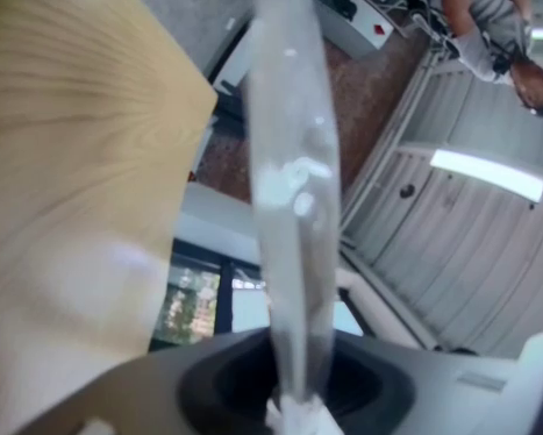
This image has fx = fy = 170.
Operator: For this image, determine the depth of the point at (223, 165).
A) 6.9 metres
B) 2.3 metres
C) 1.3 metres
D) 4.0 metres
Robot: B
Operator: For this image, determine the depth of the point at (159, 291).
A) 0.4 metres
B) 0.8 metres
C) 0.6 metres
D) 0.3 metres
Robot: A
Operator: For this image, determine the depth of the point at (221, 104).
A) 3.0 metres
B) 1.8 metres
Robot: B
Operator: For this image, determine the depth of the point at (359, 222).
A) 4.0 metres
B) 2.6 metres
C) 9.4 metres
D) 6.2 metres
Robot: B
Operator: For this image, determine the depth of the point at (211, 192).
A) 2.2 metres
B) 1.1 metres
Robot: A
